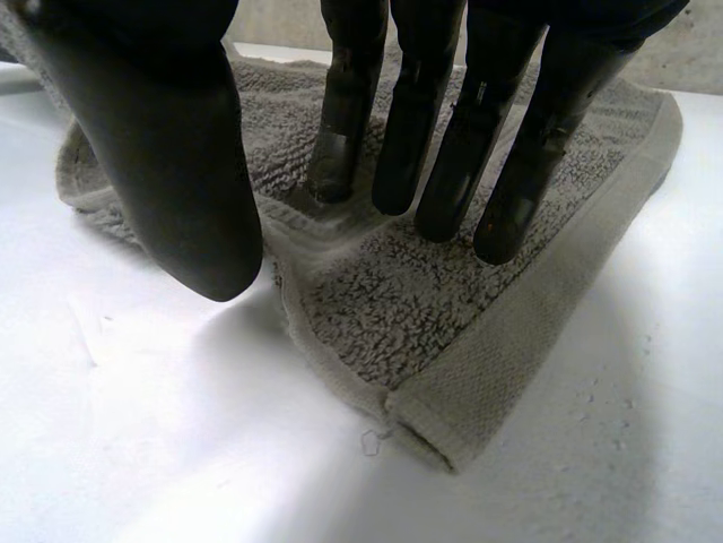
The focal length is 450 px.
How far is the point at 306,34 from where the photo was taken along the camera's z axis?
2.538 ft

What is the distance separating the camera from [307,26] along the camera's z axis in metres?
0.765

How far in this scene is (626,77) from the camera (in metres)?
0.530

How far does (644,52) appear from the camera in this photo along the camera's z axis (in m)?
0.510
